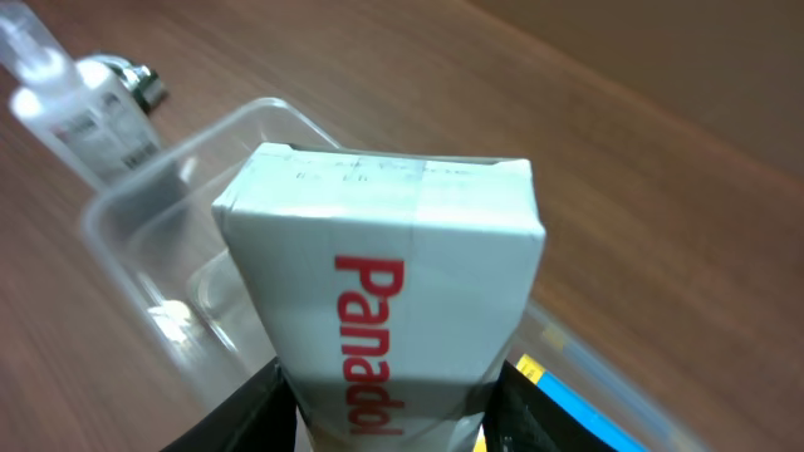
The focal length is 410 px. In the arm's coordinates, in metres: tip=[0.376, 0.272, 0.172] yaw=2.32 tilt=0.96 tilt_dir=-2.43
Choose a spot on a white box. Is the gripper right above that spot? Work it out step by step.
White box: pixel (386, 245)
Spot straight below the gripper: (397, 374)
Gap right in the image ≈ -0.004 m
Gap up in the image ≈ 0.008 m
Image right, in the arm's axes = (cos(yaw), sin(yaw)) = (cos(2.32), sin(2.32)) = (-0.681, 0.732)
Image up, in the arm's axes = (-sin(yaw), cos(yaw)) = (-0.732, -0.681)
Move = gap right × image right + gap up × image up = -0.004 × (-0.681, 0.732) + 0.008 × (-0.732, -0.681) = (-0.003, -0.008) m
New position = tip + move = (0.376, 0.272) + (-0.003, -0.008) = (0.373, 0.264) m
Distance to move = √((-0.003)² + (-0.008)²) = 0.009 m
Lined up (within 0.02 m)? 0.009 < 0.02, so yes
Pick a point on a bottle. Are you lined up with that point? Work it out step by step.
Bottle: pixel (73, 106)
Spot straight below the gripper: (397, 374)
Gap right in the image ≈ -0.200 m
Gap up in the image ≈ 0.174 m
Image right, in the arm's axes = (cos(yaw), sin(yaw)) = (cos(2.32), sin(2.32)) = (-0.681, 0.732)
Image up, in the arm's axes = (-sin(yaw), cos(yaw)) = (-0.732, -0.681)
Move = gap right × image right + gap up × image up = -0.200 × (-0.681, 0.732) + 0.174 × (-0.732, -0.681) = (0.009, -0.265) m
New position = tip + move = (0.376, 0.272) + (0.009, -0.265) = (0.385, 0.007) m
Distance to move = √(0.009² + (-0.265)²) = 0.265 m
Lined up (within 0.02 m)? 0.265 ≥ 0.02, so no
